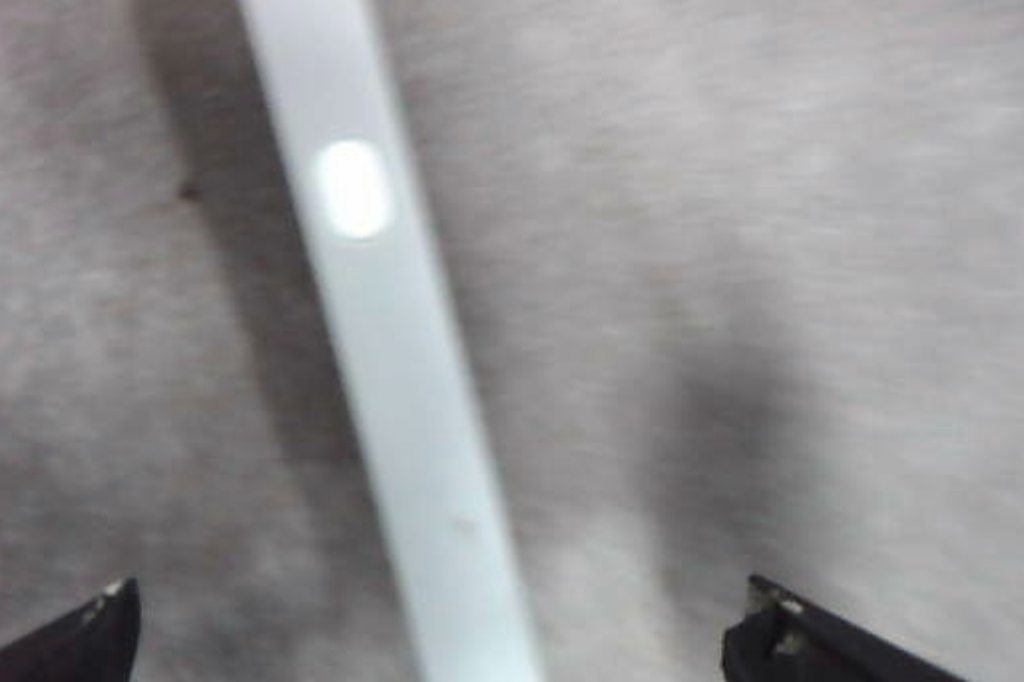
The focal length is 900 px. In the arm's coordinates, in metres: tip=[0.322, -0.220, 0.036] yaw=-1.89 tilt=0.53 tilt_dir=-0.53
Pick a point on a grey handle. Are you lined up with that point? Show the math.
Grey handle: at (417, 449)
Where the gripper would land: (426, 605)
Offset right in the image: about -0.002 m
Offset up in the image: about 0.027 m
Image right, in the arm's axes = (cos(yaw), sin(yaw)) = (cos(-1.89), sin(-1.89)) = (-0.314, -0.949)
Image up, in the arm's axes = (-sin(yaw), cos(yaw)) = (0.949, -0.314)
Move = offset right * image right + offset up * image up = -0.002 * (-0.314, -0.949) + 0.027 * (0.949, -0.314) = (0.026, -0.007) m
New position = tip + move = (0.322, -0.220) + (0.026, -0.007) = (0.348, -0.227) m
Distance to move = sqrt(0.026^2 + (-0.007)^2) = 0.027 m
Lined up (within 0.02 m)? 0.027 >= 0.02, so no
